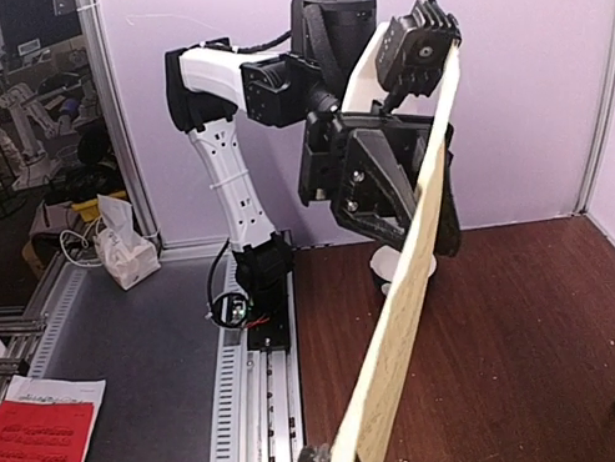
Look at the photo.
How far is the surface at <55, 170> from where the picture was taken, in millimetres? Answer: around 1197 millimetres
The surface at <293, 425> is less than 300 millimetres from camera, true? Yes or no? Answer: no
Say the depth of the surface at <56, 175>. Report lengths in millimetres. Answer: around 1191 millimetres
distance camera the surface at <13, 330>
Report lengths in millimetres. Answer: around 718 millimetres
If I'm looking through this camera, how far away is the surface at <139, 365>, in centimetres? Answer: around 64.4 centimetres
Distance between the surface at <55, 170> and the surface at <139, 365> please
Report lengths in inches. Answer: around 34.5 inches
